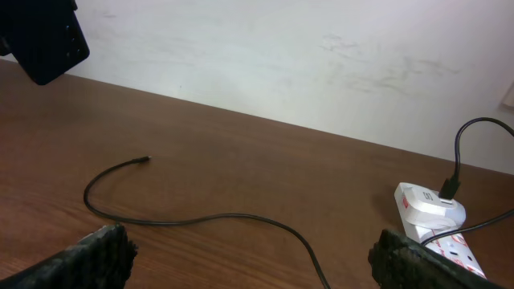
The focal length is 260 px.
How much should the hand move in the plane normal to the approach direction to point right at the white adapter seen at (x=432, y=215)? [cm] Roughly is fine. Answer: right 22 cm; down 14 cm
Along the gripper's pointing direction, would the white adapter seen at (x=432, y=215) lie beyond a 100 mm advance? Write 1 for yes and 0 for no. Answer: 1
